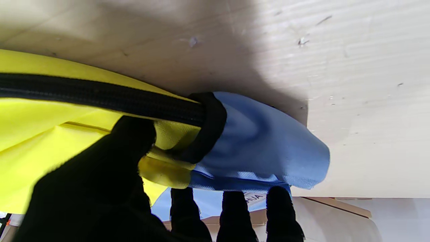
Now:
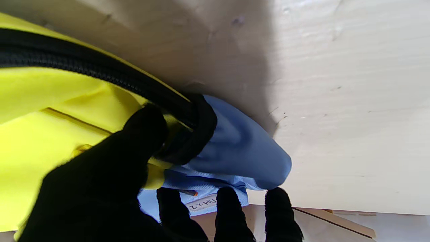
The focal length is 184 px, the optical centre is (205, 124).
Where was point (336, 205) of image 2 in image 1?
[340, 194]
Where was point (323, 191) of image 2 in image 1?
[331, 185]
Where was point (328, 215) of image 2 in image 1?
[331, 201]
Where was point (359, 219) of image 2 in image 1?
[357, 203]
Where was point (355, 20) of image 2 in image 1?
[371, 110]
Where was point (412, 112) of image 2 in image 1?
[402, 144]
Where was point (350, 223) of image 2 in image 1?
[350, 206]
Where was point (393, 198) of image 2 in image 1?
[386, 188]
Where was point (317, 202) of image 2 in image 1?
[325, 192]
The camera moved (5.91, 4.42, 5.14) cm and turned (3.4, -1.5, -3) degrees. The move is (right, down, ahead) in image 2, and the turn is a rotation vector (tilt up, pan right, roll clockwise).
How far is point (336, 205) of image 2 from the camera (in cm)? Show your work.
Same point in image 1: (340, 194)
Lens distortion: small
With the camera's turn undone = (340, 194) rotated by (-3.4, 1.5, 3) degrees = (347, 216)
Shift in x = 347 - 336 = 11 px
Pixels from centre = 347 - 205 = 142 px
Depth = (focal length · move right - pixels from centre · move ahead) / shift = (184 · 5.91 - 142 · 5.14) / 11 = (1087.44 - 729.88) / 11 = 357.56 / 11 = 32.5 cm
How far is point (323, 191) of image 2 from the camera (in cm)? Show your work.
Same point in image 1: (331, 185)
Lens distortion: small
With the camera's turn undone = (331, 185) rotated by (-3.4, 1.5, 3) degrees = (337, 206)
Shift in y = 206 - 191 = 15 px
Pixels from centre = 206 - 124 = 82 px
Depth = (focal length · move down - pixels from centre · move ahead) / shift = (184 · 4.42 - 82 · 5.14) / 15 = (813.28 - 421.48) / 15 = 391.8 / 15 = 26.1 cm
